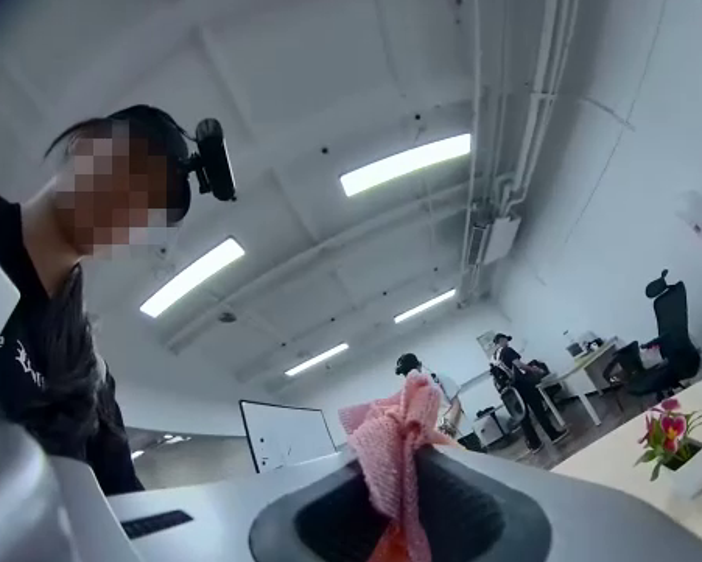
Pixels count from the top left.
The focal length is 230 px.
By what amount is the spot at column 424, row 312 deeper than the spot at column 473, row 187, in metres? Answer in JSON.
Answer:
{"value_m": 1.95}
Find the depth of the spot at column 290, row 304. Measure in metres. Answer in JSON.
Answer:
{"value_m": 3.96}
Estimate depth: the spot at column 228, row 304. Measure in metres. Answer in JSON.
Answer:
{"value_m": 3.43}
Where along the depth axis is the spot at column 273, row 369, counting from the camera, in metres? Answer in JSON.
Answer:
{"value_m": 4.80}
